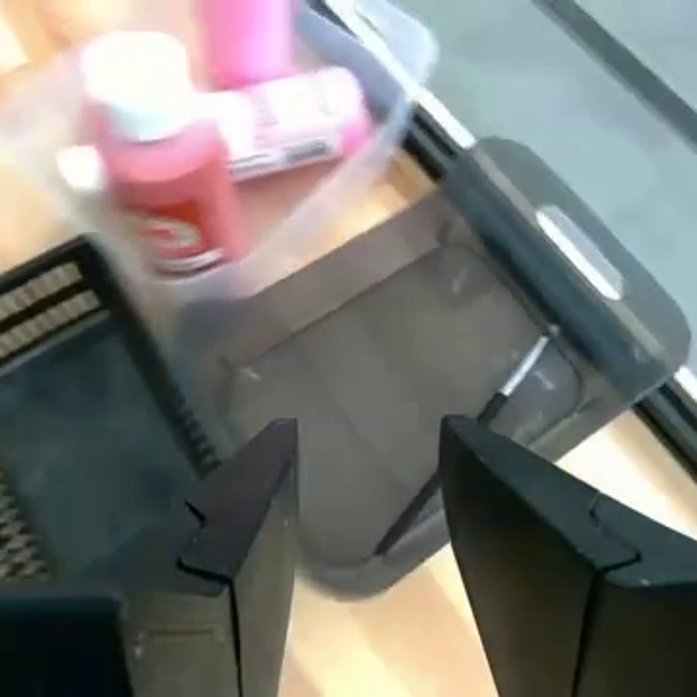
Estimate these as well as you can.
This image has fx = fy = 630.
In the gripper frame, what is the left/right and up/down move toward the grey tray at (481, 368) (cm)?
7 centimeters right, then 7 centimeters down
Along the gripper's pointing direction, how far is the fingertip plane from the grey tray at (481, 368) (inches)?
9 inches
